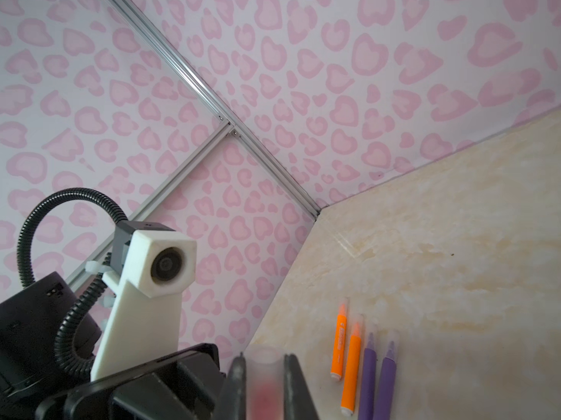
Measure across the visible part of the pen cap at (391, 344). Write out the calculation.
Physical size ≈ 3.9 cm
Endpoints: (390, 358), (394, 329)
Apparent size = √((394 - 390)² + (358 - 329)²) = 29 px
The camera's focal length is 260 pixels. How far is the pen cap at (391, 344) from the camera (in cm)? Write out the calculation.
Depth = focal length · physical size / apparent size = 260 · 3.9 / 29 = 35.0 cm
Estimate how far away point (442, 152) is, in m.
0.55
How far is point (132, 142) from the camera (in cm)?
68.0
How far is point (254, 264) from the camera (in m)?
0.78
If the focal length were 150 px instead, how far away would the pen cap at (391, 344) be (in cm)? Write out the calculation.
Depth = focal length · physical size / apparent size = 150 · 3.9 / 29 = 20.2 cm
